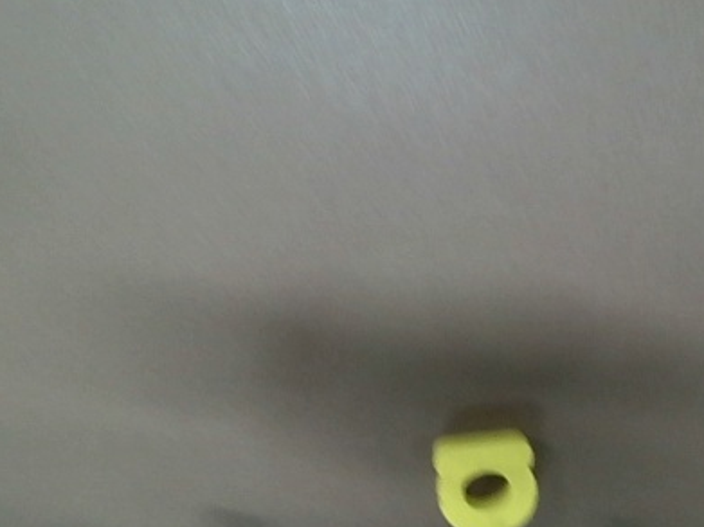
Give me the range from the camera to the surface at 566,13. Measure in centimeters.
15.9

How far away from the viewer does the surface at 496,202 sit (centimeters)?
16.6

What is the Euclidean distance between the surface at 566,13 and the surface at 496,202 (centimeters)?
4.6

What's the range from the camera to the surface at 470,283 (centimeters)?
16.9

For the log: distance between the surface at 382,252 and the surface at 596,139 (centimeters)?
5.8

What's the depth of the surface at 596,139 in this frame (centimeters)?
16.2

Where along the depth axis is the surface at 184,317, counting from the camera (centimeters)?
17.8

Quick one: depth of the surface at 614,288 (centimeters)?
16.6

